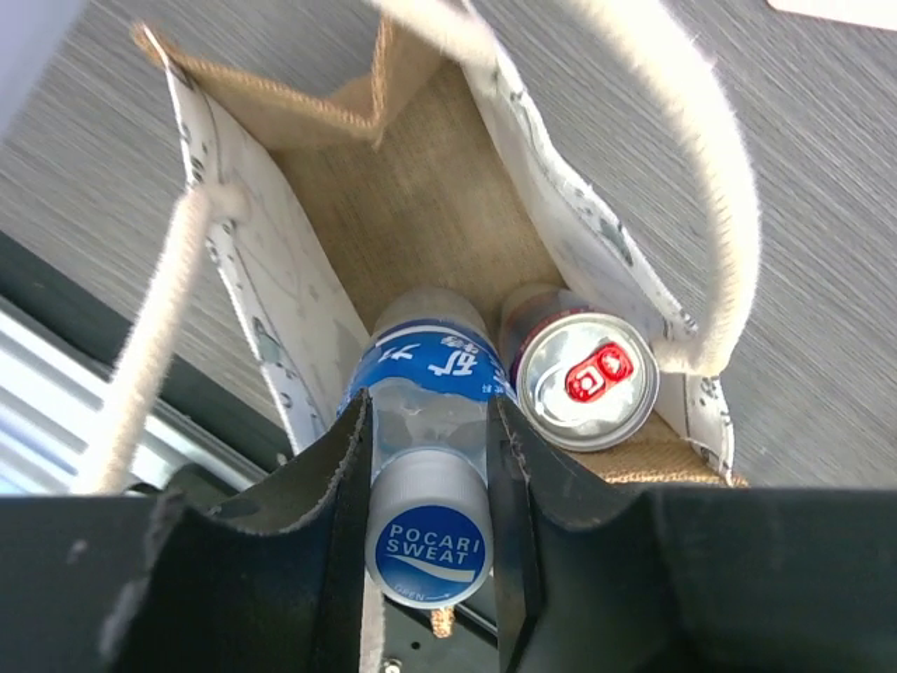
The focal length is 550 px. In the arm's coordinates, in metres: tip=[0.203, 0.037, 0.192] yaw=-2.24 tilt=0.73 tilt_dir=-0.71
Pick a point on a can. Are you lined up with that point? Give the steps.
Can: at (583, 372)
Going straight down, the gripper lands at: (437, 407)
Gap right in the picture: about 0.053 m
Gap up in the picture: about 0.000 m
Picture right, in the arm's axes = (cos(yaw), sin(yaw)) = (cos(-2.24), sin(-2.24)) = (-0.620, -0.784)
Picture up, in the arm's axes = (-sin(yaw), cos(yaw)) = (0.784, -0.620)
Move = gap right * picture right + gap up * picture up = 0.053 * (-0.620, -0.784) + 0.000 * (0.784, -0.620) = (-0.033, -0.042) m
Goal = tip + move = (0.203, 0.037) + (-0.033, -0.042) = (0.170, -0.005) m
Distance to move = sqrt((-0.033)^2 + (-0.042)^2) = 0.053 m
Lined up (within 0.02 m)? 0.053 >= 0.02, so no
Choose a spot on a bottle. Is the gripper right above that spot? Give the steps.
Bottle: at (430, 372)
Going straight down, the gripper lands at: (437, 407)
Gap right in the picture: about -0.001 m
Gap up in the picture: about 0.007 m
Picture right, in the arm's axes = (cos(yaw), sin(yaw)) = (cos(-2.24), sin(-2.24)) = (-0.620, -0.784)
Picture up, in the arm's axes = (-sin(yaw), cos(yaw)) = (0.784, -0.620)
Move = gap right * picture right + gap up * picture up = -0.001 * (-0.620, -0.784) + 0.007 * (0.784, -0.620) = (0.006, -0.004) m
Goal = tip + move = (0.203, 0.037) + (0.006, -0.004) = (0.209, 0.033) m
Distance to move = sqrt(0.006^2 + (-0.004)^2) = 0.007 m
Lined up (within 0.02 m)? 0.007 < 0.02, so yes
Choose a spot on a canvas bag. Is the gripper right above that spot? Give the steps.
Canvas bag: at (422, 175)
Going straight down, the gripper lands at: (437, 407)
Gap right in the picture: about -0.004 m
Gap up in the picture: about 0.085 m
Picture right, in the arm's axes = (cos(yaw), sin(yaw)) = (cos(-2.24), sin(-2.24)) = (-0.620, -0.784)
Picture up, in the arm's axes = (-sin(yaw), cos(yaw)) = (0.784, -0.620)
Move = gap right * picture right + gap up * picture up = -0.004 * (-0.620, -0.784) + 0.085 * (0.784, -0.620) = (0.069, -0.050) m
Goal = tip + move = (0.203, 0.037) + (0.069, -0.050) = (0.272, -0.013) m
Distance to move = sqrt(0.069^2 + (-0.050)^2) = 0.085 m
Lined up (within 0.02 m)? 0.085 >= 0.02, so no
